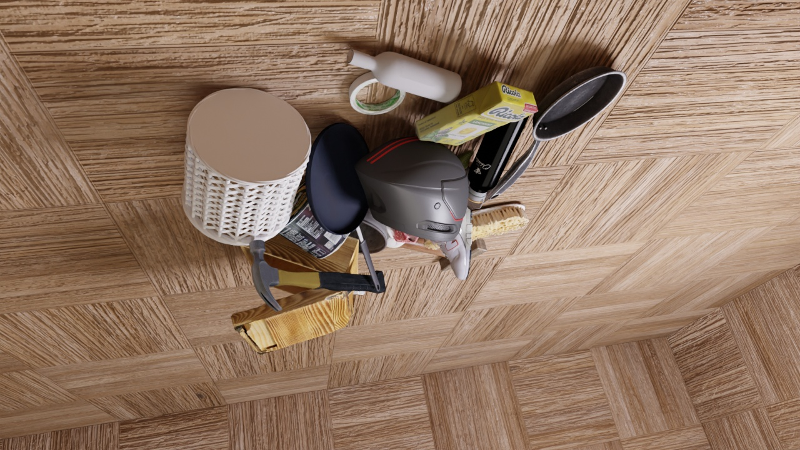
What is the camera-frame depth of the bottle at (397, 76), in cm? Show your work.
Edge pixels: (347, 54), (460, 92)
Physical span across the view ~ 18.7 cm
Span in the image = sqrt((460 - 347)**2 + (92 - 54)**2) = 119 px
Focal length ~ 570 px
Depth = focal length * physical span / span in the image = 570 * 18.7 / 119 = 89.6 cm
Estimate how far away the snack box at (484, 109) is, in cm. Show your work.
Edge pixels: (417, 137), (530, 91)
Physical span across the view ~ 20.8 cm
Span in the image = sqrt((530 - 417)**2 + (137 - 91)**2) = 122 px
Depth = focal length * physical span / span in the image = 570 * 20.8 / 122 = 97.2 cm
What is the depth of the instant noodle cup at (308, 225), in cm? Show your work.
Edge pixels: (298, 189), (343, 243)
Physical span across the view ~ 13.5 cm
Span in the image = sqrt((343 - 298)**2 + (243 - 189)**2) = 70 px
Depth = focal length * physical span / span in the image = 570 * 13.5 / 70 = 109.9 cm
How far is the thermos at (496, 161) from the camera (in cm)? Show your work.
Edge pixels: (511, 123), (470, 208)
Physical span across the view ~ 18.2 cm
Span in the image = sqrt((511 - 470)**2 + (208 - 123)**2) = 94 px
Depth = focal length * physical span / span in the image = 570 * 18.2 / 94 = 110.4 cm
